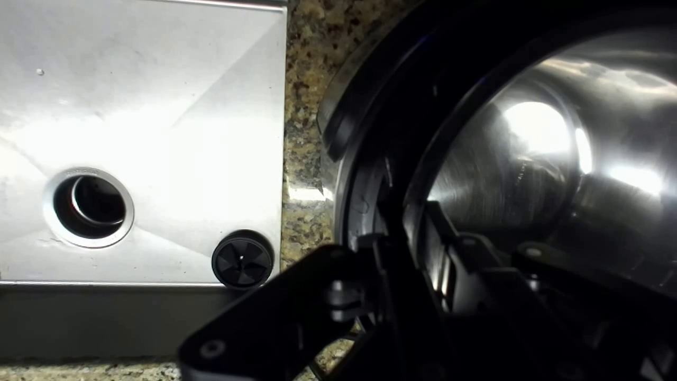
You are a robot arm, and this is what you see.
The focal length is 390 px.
Figure out whether the spot at column 147, row 301 or the spot at column 424, row 207 is nearer the camera.
spot at column 424, row 207

From where this photo was taken, how far away is the spot at column 67, row 340? [cm] Digits only.
44.2

What's the spatial distance between the spot at column 147, row 301 and the spot at column 214, row 61? [cm] Digits only.
33.1

is the camera less than 70 cm away from the spot at column 216, row 155
(Y/N)
Y

Work out how far the spot at column 177, row 236 is from the spot at column 67, row 340. [cm] Digits only.
16.8

In this picture, how far from the camera is the spot at column 214, row 61? [cm] Digits only.
47.6

I need to know: is the spot at column 177, row 236 over 20 cm from the camera? (Y/N)
Y

Find the real distance, not the image one, between the spot at column 34, row 178 and the spot at column 424, row 207. [cm] Digits only.
54.6

